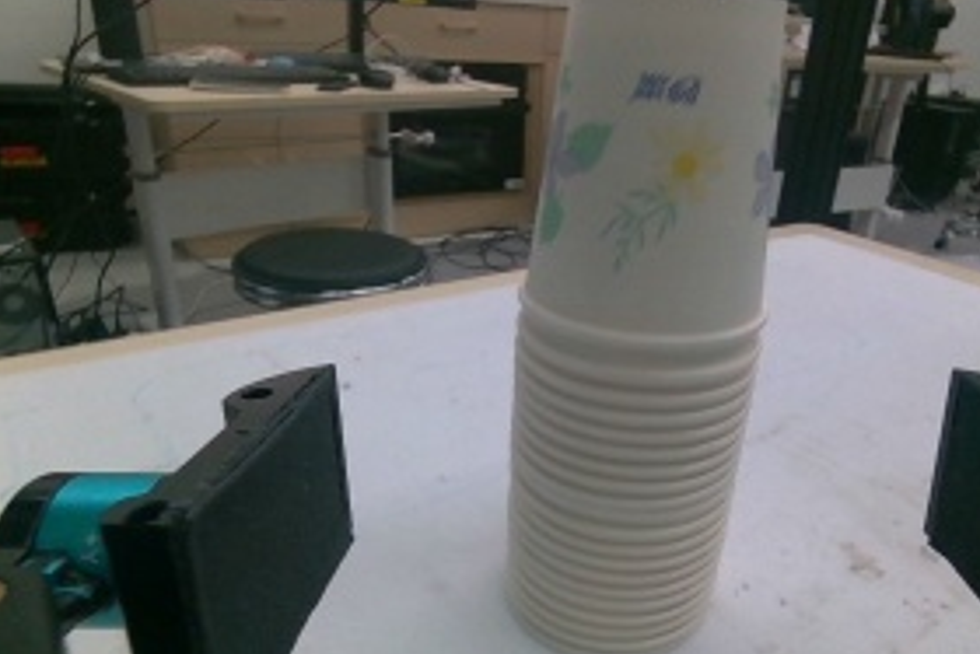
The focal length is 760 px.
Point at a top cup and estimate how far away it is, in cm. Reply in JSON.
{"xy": [659, 176], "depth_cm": 17.9}
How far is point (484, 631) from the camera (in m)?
0.25
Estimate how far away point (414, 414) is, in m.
0.37
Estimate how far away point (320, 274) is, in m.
1.16
